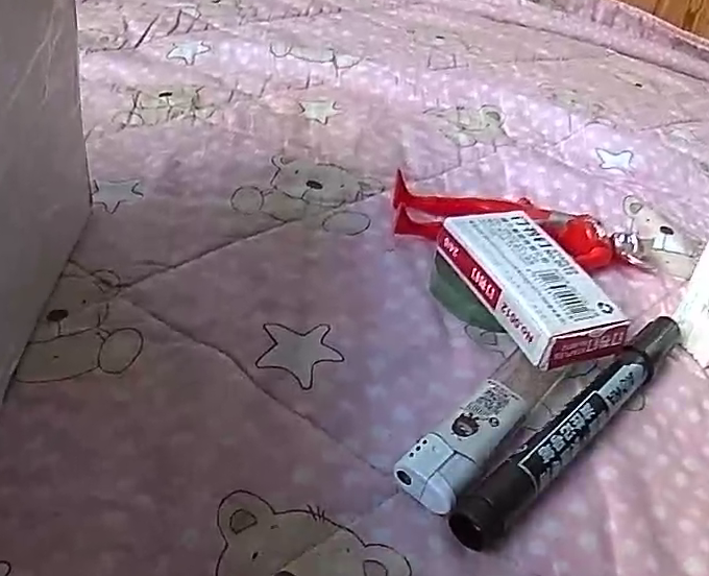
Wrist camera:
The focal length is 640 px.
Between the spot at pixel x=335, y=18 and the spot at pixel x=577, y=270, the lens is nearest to the spot at pixel x=577, y=270.
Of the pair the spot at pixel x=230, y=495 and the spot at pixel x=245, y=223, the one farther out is the spot at pixel x=245, y=223.
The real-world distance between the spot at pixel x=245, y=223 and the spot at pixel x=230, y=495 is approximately 12.7 centimetres.
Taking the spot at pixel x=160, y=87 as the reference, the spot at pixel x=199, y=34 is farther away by 6.9 centimetres.
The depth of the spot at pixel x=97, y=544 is 14.7 centimetres.
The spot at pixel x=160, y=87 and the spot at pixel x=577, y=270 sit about 26.4 centimetres from each other.
